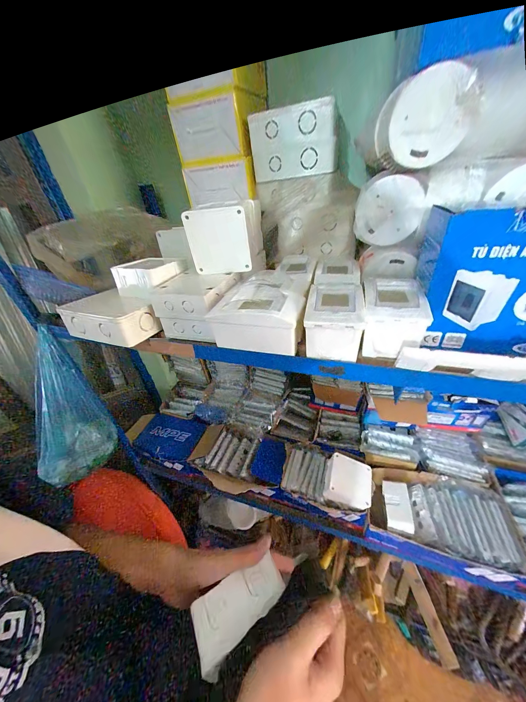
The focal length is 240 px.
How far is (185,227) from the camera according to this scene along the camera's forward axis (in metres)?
0.43

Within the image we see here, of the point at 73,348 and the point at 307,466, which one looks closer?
the point at 73,348

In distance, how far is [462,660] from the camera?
787 millimetres

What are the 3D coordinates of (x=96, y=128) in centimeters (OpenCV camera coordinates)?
(-36.0, -47.9, 52.7)

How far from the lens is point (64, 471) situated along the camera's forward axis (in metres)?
0.59

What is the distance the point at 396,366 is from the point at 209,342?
27.6 cm

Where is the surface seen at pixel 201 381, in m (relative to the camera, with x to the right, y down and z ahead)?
(-0.257, 0.127, 1.013)

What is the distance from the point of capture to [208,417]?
85.0 cm

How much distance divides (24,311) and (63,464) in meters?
0.37

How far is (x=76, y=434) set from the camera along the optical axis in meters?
0.60

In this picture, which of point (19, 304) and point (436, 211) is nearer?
point (436, 211)

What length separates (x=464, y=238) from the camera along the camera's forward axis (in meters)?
0.26

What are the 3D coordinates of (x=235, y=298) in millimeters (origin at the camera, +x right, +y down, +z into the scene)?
(-42, -78, 364)

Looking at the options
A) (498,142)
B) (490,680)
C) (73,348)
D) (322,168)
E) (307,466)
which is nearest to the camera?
(498,142)

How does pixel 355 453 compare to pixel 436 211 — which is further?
pixel 355 453

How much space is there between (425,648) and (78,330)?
142.7cm

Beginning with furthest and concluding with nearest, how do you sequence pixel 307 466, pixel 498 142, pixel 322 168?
pixel 307 466, pixel 322 168, pixel 498 142

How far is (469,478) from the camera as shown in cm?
62.3

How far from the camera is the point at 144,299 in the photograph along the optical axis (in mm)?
442

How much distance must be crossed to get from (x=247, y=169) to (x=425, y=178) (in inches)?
13.02

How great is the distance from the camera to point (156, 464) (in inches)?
30.25

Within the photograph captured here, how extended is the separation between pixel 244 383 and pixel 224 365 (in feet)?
0.35

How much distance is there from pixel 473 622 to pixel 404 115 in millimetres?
1395
